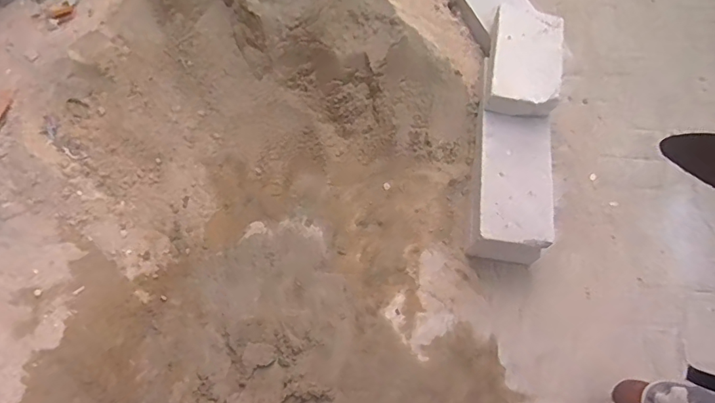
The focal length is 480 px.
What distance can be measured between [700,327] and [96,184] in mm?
1625

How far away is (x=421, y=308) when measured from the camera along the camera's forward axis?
4.098 feet

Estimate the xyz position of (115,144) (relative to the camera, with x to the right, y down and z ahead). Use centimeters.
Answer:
(-65.9, -15.1, 137.6)

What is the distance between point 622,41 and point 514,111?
1.942ft

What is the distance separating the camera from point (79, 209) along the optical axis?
1.29 metres

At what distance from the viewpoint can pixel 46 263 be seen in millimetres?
1236

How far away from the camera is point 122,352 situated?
1207 millimetres

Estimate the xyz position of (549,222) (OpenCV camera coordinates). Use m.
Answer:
(0.492, 0.055, 1.200)

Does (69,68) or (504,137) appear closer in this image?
(504,137)

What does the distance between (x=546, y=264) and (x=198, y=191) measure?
3.256 feet

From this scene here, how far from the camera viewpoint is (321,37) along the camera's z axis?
1.40 metres

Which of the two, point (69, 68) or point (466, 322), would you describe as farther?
point (69, 68)

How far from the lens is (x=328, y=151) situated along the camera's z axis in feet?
4.90

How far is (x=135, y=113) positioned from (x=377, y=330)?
904mm

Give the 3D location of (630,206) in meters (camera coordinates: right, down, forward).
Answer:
(0.780, 0.015, 1.328)

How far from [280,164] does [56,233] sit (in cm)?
60.3

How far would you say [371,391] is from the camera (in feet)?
3.85

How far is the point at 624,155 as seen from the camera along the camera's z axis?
4.558 ft

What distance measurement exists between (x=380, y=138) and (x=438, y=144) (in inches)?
7.11

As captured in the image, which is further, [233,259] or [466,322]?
[233,259]

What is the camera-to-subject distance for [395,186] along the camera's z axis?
4.612 feet
